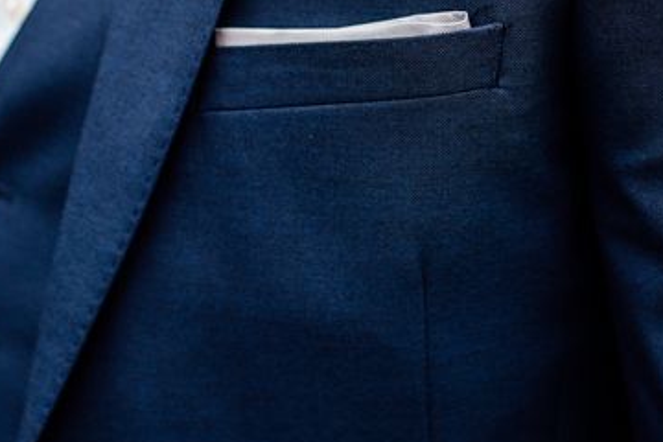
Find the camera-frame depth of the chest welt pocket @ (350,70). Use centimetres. 75.1 centimeters
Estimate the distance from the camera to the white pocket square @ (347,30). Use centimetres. 75.0 centimeters
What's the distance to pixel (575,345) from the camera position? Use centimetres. 82.2 centimeters
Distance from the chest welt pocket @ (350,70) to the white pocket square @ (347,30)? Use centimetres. 1.4 centimeters
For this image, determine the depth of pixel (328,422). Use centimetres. 78.0 centimeters
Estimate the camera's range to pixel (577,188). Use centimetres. 79.4 centimeters
